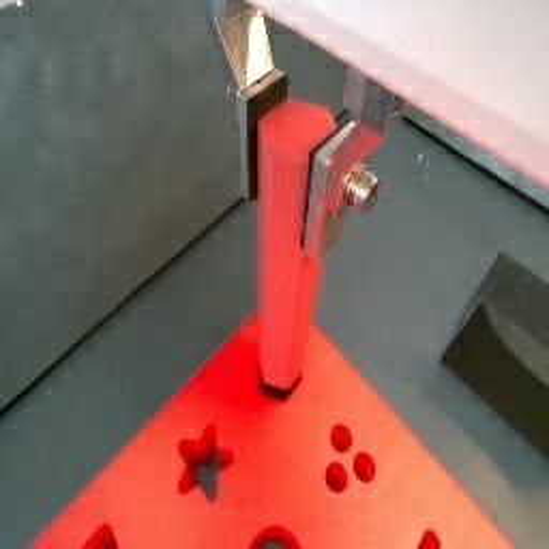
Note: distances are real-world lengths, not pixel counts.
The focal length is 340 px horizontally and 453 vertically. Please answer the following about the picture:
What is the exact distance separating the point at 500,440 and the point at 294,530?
0.197 meters

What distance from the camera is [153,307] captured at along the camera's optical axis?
0.335 metres

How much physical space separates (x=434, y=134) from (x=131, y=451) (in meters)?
0.468

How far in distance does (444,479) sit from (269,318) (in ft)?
0.487

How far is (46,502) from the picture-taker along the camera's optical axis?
25.2 centimetres

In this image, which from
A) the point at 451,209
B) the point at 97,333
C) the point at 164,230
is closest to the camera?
the point at 97,333

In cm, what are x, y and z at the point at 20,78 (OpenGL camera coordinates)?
(-20.3, 12.2, -27.3)

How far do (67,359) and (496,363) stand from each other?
14.67 inches

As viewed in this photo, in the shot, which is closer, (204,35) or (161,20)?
(161,20)

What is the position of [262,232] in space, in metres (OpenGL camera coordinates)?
(-0.002, 0.015, -0.154)

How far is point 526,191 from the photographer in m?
0.414

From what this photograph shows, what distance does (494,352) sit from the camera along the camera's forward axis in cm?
26.7

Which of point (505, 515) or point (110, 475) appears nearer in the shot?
point (110, 475)

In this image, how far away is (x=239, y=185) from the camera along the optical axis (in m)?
0.401

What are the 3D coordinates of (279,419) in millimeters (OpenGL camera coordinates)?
(8, -75, -237)

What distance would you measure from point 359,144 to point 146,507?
0.662 ft

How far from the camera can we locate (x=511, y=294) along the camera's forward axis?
0.328 m

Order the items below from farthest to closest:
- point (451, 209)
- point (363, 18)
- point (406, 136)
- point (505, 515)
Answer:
point (406, 136) → point (451, 209) → point (505, 515) → point (363, 18)

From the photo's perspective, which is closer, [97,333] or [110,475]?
[110,475]

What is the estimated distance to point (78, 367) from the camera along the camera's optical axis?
0.994 ft

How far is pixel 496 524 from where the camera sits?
0.832ft

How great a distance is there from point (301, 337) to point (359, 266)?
0.619 feet

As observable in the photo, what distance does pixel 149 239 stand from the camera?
0.342m
